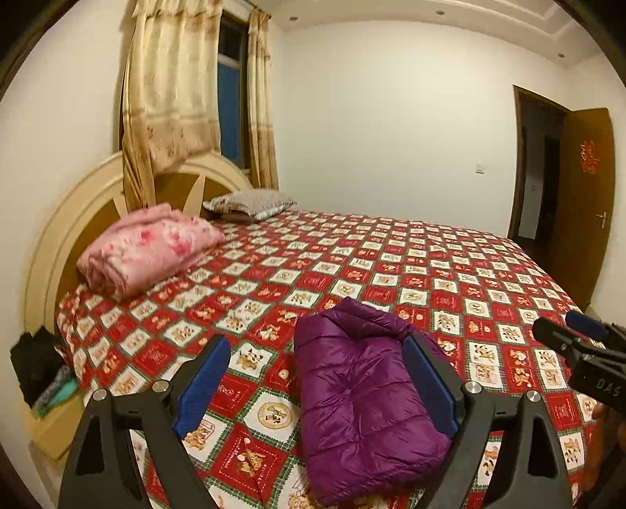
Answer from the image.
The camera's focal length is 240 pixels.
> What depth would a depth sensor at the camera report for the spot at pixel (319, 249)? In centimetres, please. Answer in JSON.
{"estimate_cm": 97.6}
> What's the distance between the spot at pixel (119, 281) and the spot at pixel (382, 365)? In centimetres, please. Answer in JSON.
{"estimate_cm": 72.2}
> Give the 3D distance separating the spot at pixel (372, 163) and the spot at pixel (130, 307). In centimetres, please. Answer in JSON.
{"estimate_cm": 223.7}
